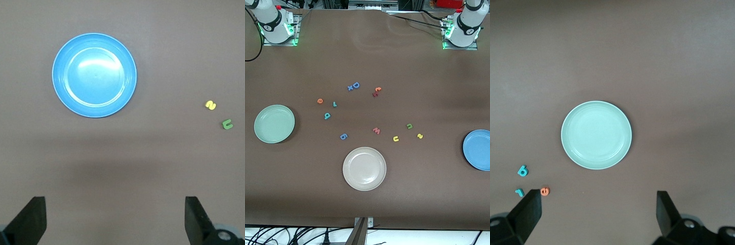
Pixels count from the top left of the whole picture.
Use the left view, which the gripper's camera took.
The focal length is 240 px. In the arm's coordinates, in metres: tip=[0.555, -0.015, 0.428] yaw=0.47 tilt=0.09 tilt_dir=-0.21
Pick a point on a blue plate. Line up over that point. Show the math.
Blue plate: at (94, 74)
Where the gripper would land: (114, 112)
Offset right in the picture ≈ -0.048 m
Offset up in the picture ≈ 0.095 m
Picture right, in the arm's axes = (cos(yaw), sin(yaw)) = (cos(0.47), sin(0.47)) = (0.892, 0.453)
Picture up, in the arm's axes = (-sin(yaw), cos(yaw)) = (-0.453, 0.892)
Move = offset right × picture right + offset up × picture up = -0.048 × (0.892, 0.453) + 0.095 × (-0.453, 0.892) = (-0.086, 0.063) m
New position = tip + move = (0.555, -0.015) + (-0.086, 0.063) = (0.469, 0.048) m
Distance to move = √((-0.086)² + 0.063²) = 0.107 m
Lined up already (within 0.02 m)? 0.107 ≥ 0.02, so no
